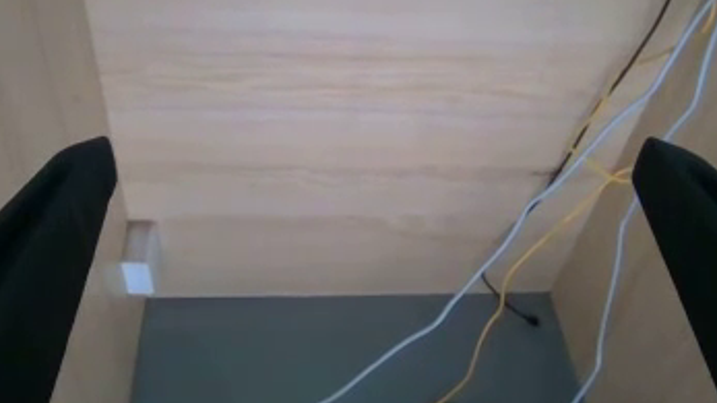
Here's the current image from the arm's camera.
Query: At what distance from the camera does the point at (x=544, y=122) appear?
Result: ~39.6 in.
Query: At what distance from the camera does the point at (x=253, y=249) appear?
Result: ~45.9 in.
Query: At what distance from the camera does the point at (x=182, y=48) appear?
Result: ~33.6 in.
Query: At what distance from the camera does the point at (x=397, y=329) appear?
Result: ~48.0 in.
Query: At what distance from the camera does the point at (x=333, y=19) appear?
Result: ~33.2 in.
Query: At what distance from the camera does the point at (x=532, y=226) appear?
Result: ~46.3 in.
